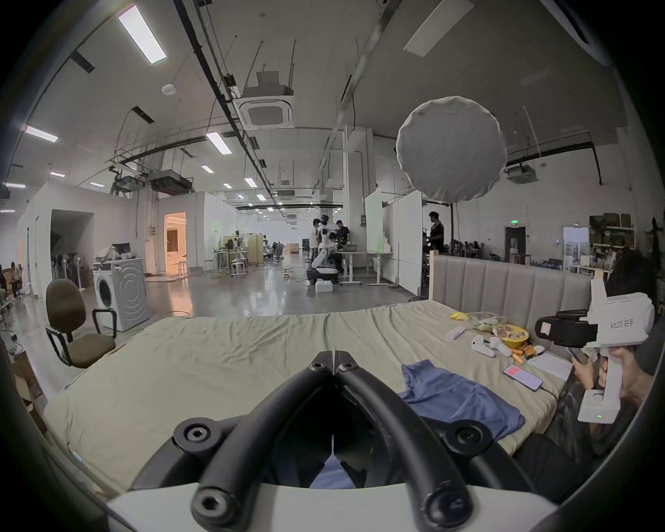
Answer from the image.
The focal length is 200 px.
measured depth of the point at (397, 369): 61.6 cm
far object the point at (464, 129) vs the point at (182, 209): the point at (182, 209)
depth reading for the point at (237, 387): 50.3 cm
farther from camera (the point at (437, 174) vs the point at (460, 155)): the point at (437, 174)
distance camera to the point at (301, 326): 101.4 cm
